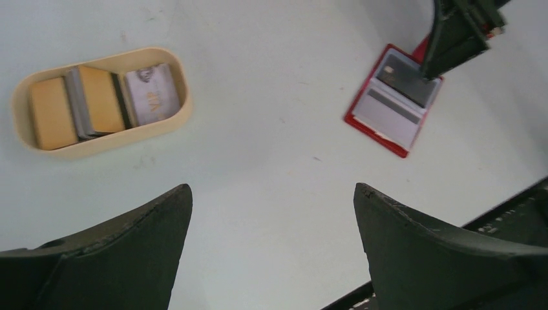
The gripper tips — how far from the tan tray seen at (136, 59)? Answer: 29.7cm.
